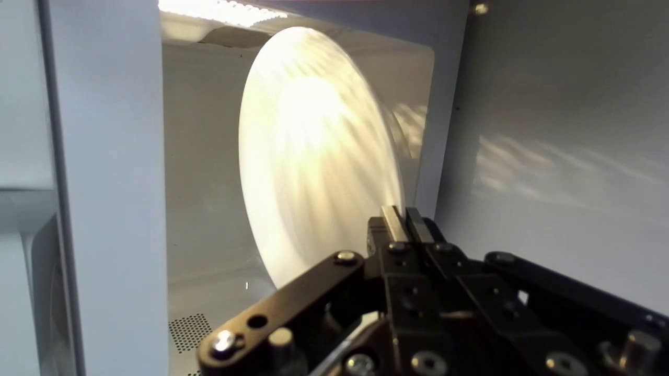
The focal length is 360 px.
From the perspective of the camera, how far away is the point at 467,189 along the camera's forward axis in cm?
27.8

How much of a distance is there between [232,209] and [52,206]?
0.638ft

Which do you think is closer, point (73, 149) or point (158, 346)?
point (73, 149)

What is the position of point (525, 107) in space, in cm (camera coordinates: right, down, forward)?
(13.1, -5.4, 23.9)

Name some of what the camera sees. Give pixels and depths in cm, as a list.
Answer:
- white plate [314, 156]: 23.4 cm

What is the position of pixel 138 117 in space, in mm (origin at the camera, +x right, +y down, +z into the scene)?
(-79, -29, 149)

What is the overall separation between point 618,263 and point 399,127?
15.9 centimetres

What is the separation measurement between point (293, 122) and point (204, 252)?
0.295 m

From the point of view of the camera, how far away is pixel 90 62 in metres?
0.135

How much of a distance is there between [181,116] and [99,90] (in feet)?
0.974

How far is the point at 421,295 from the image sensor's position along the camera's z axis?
9.4 centimetres

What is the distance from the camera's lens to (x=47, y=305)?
0.298m

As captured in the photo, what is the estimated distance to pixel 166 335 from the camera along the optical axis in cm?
18.1

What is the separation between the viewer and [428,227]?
5.95 inches

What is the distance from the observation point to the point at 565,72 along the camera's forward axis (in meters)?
0.218

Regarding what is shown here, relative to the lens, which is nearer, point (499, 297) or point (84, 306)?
point (499, 297)

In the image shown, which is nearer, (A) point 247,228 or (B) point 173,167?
(B) point 173,167

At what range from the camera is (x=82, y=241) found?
0.147m
